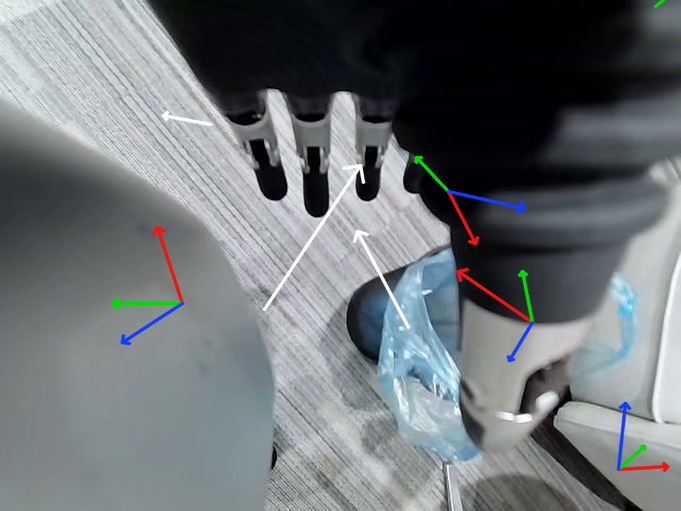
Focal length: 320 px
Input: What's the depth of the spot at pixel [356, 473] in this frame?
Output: 58.1 cm
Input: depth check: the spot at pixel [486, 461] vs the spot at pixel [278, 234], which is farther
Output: The spot at pixel [486, 461]
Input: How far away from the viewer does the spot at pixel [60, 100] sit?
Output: 49.0 cm
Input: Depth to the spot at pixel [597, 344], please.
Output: 39.1 cm
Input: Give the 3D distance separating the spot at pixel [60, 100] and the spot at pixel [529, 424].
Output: 70.5 cm
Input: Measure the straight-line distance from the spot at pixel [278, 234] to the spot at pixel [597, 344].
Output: 49.5 cm
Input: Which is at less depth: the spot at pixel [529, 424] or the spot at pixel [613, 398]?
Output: The spot at pixel [529, 424]
